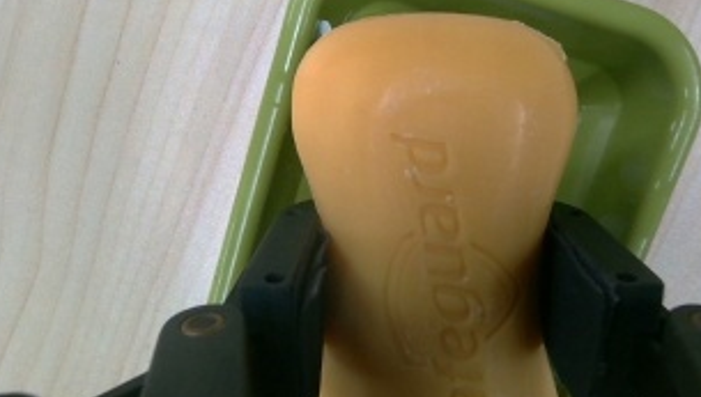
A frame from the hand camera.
farther from camera (the green soap dish at [653, 79] vs the surface at [212, 239]) = the surface at [212, 239]
measured depth of the surface at [95, 258] = 15.6 centimeters
